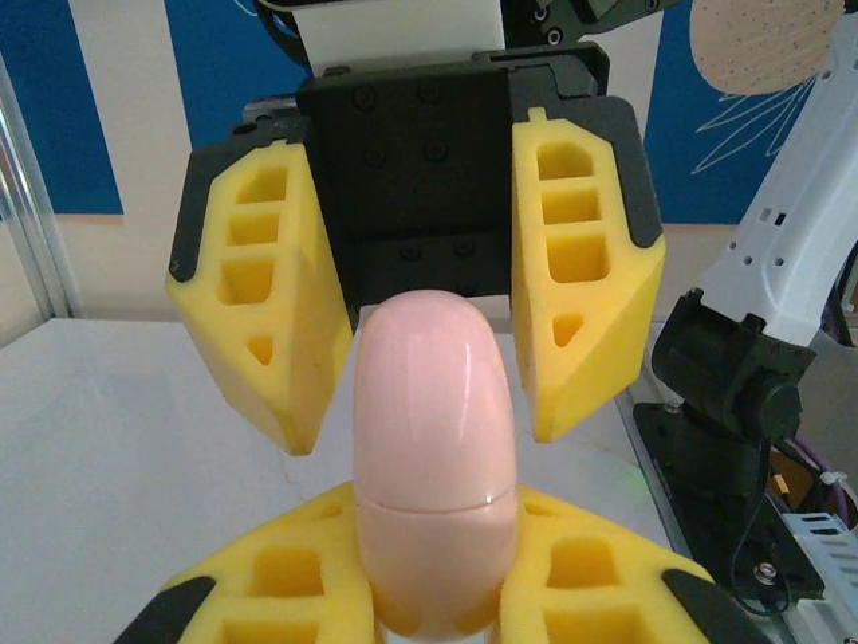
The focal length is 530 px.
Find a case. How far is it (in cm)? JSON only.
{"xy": [431, 443], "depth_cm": 5.6}
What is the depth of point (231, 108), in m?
0.626
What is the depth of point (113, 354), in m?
0.610
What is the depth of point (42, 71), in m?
0.624
